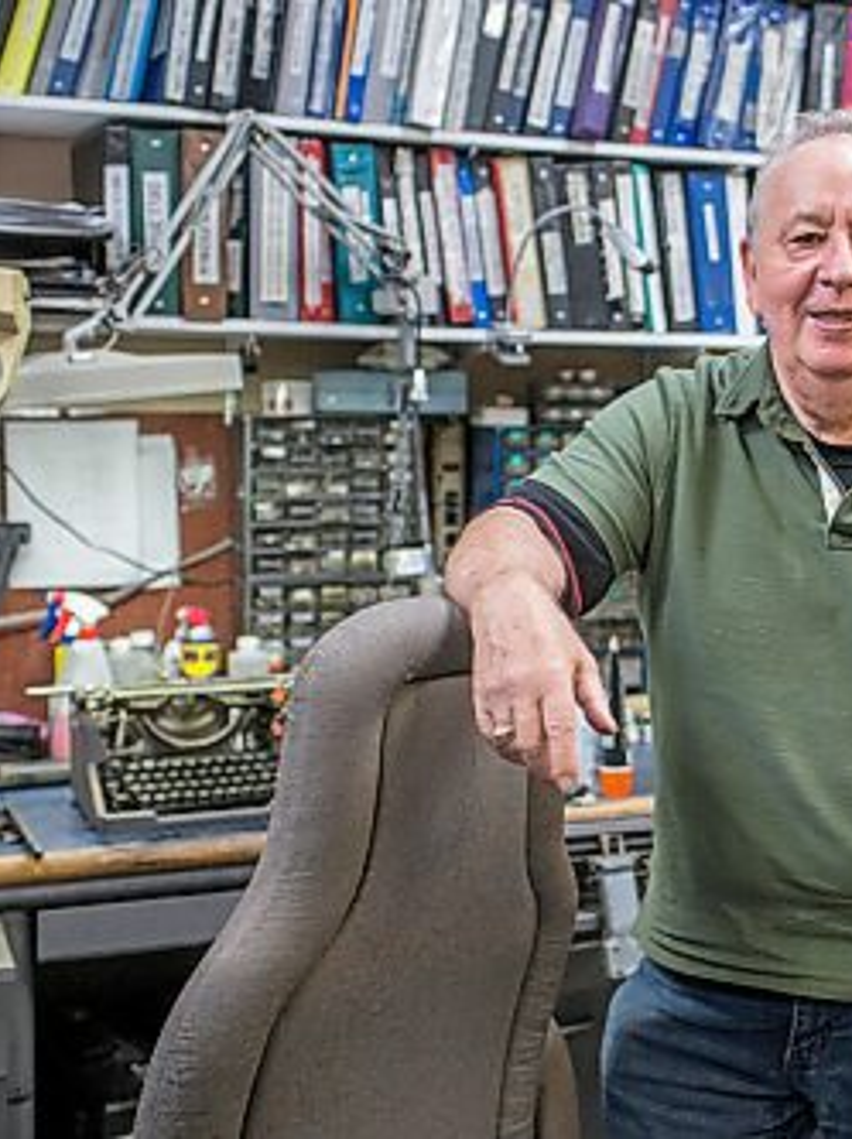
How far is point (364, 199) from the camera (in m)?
2.574
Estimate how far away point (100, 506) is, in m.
2.672
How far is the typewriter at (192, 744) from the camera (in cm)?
217.8
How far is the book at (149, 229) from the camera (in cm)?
244.9
